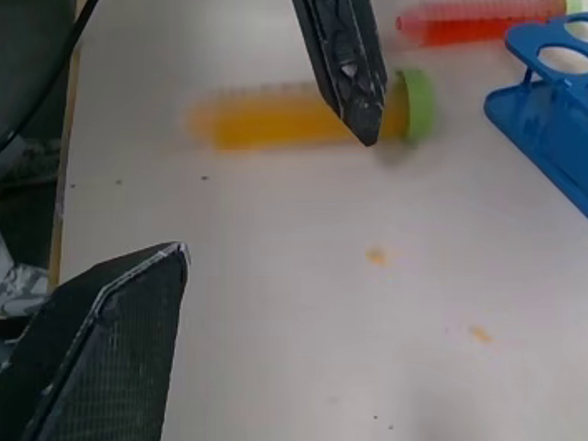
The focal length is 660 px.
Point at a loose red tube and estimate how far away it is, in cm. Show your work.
Position in the image: (480, 12)
Edges: (398, 32), (580, 1)
Size in pixels = √((580 − 398)² + (32 − 1)²) = 185 px
Physical size ≈ 11.1 cm
Distance = focal length × physical size ÷ size in pixels = 660 × 11.1 ÷ 185 = 39.6 cm
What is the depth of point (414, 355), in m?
0.233
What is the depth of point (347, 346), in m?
0.233
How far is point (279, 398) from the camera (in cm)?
21.8
